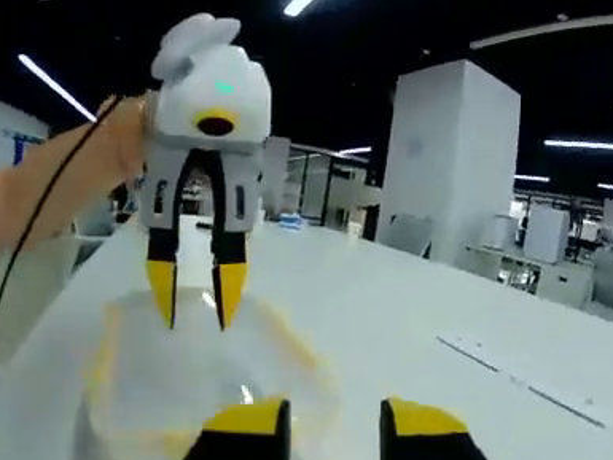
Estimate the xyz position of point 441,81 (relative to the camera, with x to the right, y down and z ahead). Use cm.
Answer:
(136.0, -156.6, 303.2)

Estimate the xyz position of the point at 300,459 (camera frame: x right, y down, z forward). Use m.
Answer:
(-0.008, 0.164, 0.201)

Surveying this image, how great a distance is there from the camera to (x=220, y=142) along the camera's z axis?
211mm

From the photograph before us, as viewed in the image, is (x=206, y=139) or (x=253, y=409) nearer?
(x=253, y=409)

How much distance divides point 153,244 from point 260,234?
119.2 cm

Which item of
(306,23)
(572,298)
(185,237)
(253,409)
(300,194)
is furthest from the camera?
(300,194)

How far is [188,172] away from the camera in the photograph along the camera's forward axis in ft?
0.753

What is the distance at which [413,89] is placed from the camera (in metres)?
3.444

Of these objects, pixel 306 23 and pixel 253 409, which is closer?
pixel 253 409

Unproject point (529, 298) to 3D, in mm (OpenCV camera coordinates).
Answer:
(653, 193, 813)

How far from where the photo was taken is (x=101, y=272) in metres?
0.565

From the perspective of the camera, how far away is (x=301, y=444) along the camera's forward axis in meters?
0.218

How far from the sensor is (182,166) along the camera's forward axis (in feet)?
0.717

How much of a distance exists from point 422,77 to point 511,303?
3283 millimetres

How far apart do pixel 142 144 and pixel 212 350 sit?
231 millimetres

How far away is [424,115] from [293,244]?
8.790 feet

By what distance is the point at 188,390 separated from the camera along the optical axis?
0.869 ft

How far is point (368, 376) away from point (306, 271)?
1.649 ft

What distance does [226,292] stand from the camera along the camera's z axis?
0.225m

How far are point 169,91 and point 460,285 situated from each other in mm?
915

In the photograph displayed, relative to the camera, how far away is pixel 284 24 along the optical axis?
3.104 meters

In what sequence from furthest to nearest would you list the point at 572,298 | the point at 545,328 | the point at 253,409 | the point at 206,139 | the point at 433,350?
the point at 572,298
the point at 545,328
the point at 433,350
the point at 206,139
the point at 253,409

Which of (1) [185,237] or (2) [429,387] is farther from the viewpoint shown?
(1) [185,237]
